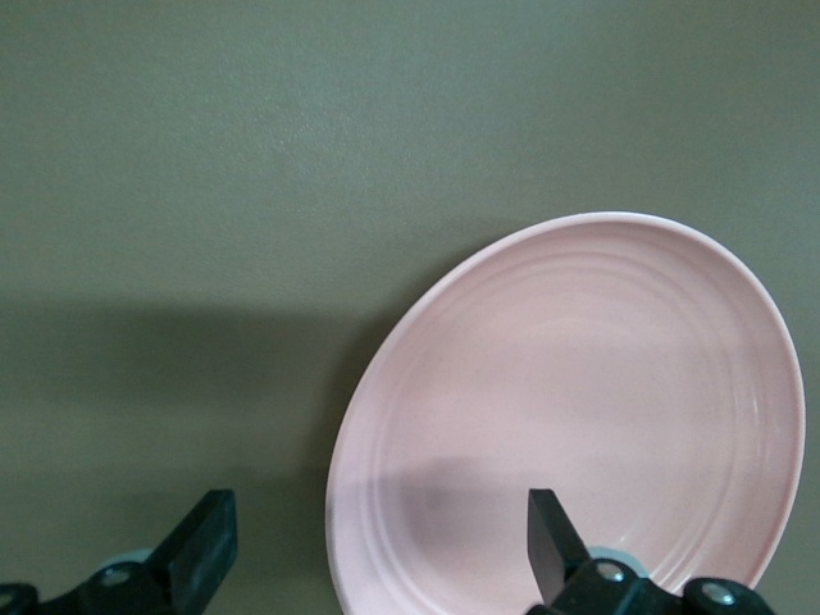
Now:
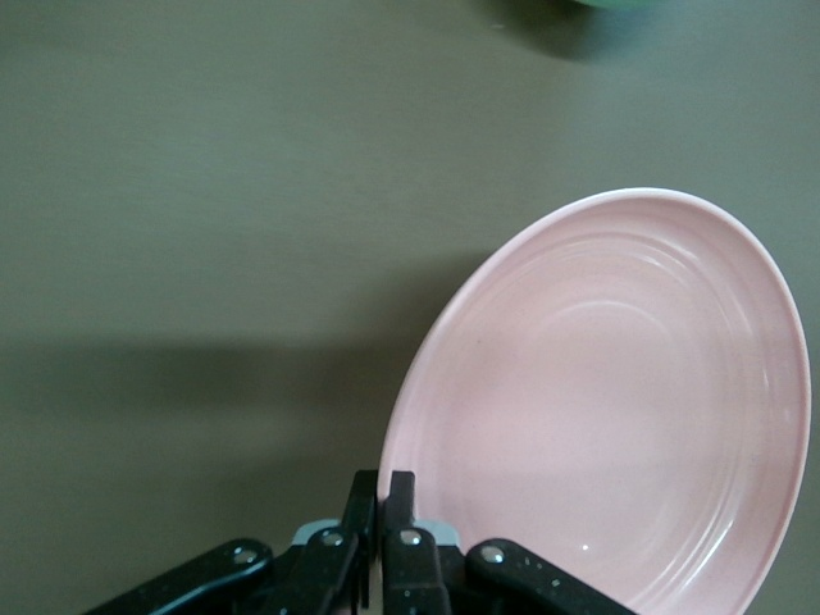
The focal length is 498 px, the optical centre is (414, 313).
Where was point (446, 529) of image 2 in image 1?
moved
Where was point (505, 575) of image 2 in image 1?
on the gripper
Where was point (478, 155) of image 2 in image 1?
out of view
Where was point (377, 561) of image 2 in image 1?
on the gripper
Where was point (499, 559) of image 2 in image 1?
on the gripper
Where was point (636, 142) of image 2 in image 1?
out of view
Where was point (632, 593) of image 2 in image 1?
out of view
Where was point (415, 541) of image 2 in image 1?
on the gripper
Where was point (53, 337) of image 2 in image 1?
[438, 192]
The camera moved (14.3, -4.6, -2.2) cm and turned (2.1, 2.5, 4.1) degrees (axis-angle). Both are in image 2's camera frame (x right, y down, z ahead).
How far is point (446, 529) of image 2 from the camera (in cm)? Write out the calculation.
In image 1: it moved, so can't triangulate
Estimated depth: about 13.3 cm
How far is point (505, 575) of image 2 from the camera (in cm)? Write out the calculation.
In image 1: it moves with the camera, so can't triangulate
Estimated depth: about 10.2 cm
